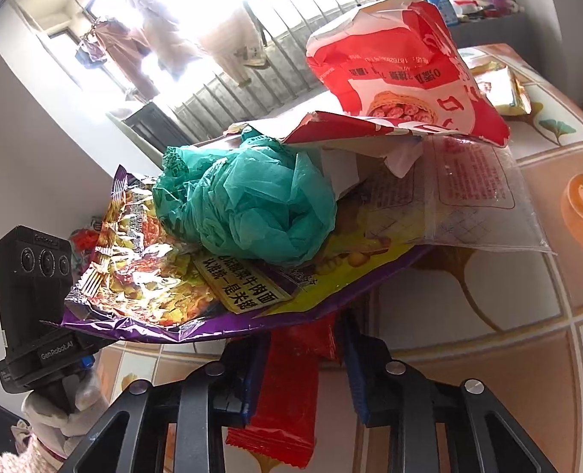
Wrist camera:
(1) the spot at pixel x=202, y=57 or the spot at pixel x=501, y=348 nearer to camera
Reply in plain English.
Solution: The closer one is the spot at pixel x=501, y=348.
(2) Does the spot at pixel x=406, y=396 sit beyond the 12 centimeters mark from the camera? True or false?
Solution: false
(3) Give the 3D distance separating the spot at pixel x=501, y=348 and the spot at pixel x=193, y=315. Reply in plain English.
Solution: 13 centimeters or so.
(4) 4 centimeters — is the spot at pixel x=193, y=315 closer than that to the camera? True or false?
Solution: false
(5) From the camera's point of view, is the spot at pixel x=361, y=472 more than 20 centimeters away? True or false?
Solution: false
